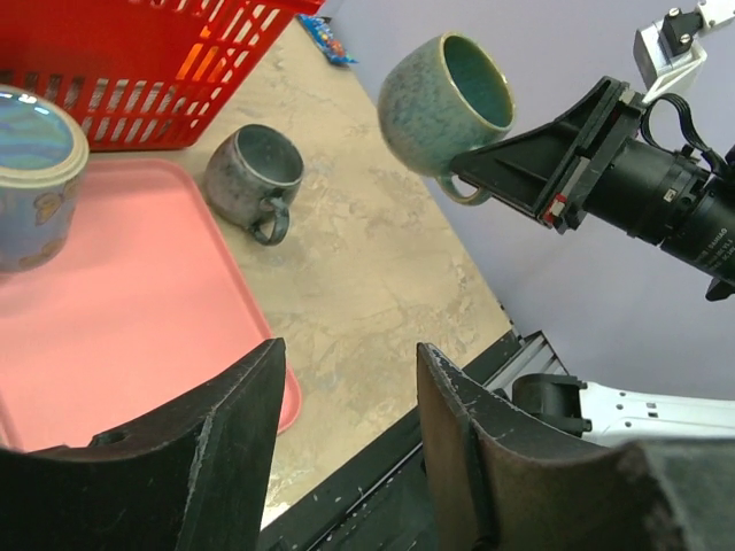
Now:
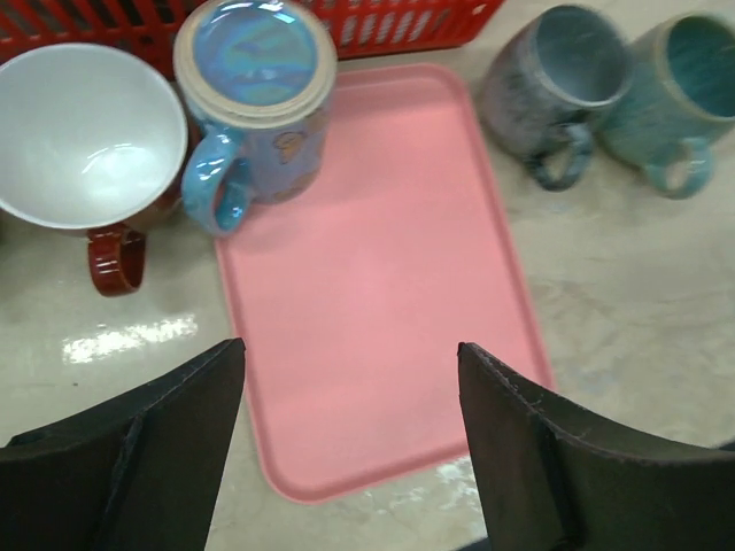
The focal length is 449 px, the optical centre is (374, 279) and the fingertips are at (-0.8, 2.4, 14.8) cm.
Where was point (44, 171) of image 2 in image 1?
out of view
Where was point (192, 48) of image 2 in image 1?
out of view
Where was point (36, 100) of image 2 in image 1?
out of view
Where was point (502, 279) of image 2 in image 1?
[245, 316]
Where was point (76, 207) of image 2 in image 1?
out of view
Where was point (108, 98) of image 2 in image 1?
out of view
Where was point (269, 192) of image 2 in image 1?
[16, 257]
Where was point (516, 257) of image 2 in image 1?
[252, 297]
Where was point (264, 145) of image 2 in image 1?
[24, 204]
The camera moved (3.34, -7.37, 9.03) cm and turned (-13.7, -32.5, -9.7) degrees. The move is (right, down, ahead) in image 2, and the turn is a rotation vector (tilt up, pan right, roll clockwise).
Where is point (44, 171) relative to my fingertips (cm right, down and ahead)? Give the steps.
Match in image 1: out of view, so can't triangulate
Estimated depth ~ 27.0 cm
Right of the camera ~ -20.2 cm
Down from the camera ~ -6.6 cm
From the fingertips = (right, down, depth) - fingertips = (-20.2, -6.6, 27.0) - (-0.8, 2.4, 14.8) = (-19.4, -9.0, 12.2) cm
Between the fingers? no
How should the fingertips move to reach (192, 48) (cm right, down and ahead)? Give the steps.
Match in image 1: out of view, so can't triangulate
Estimated depth ~ 22.4 cm
Right of the camera ~ -9.2 cm
Down from the camera ~ -11.7 cm
From the fingertips = (right, down, depth) - fingertips = (-9.2, -11.7, 22.4) - (-0.8, 2.4, 14.8) = (-8.4, -14.1, 7.6) cm
Between the fingers? no
